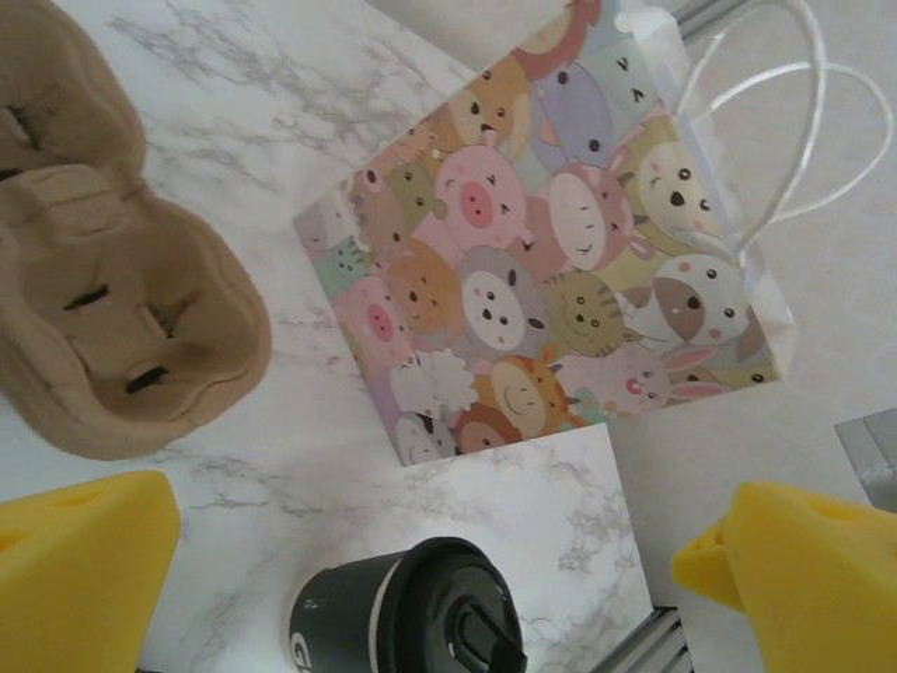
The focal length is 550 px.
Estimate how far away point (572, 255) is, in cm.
29.1
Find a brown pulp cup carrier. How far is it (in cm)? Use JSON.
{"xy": [98, 281], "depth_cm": 25.8}
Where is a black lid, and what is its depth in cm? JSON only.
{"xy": [414, 617], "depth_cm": 24.7}
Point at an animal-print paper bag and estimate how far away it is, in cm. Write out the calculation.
Location: (547, 281)
Endpoints: (468, 83), (601, 421)
Span in the image = √((601 − 468)² + (421 − 83)²) = 363 px
Actual span ≈ 20.3 cm
Depth = focal length × actual span / span in the image = 550 × 20.3 / 363 = 30.8 cm
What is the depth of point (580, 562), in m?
0.568
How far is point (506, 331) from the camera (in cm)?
33.1
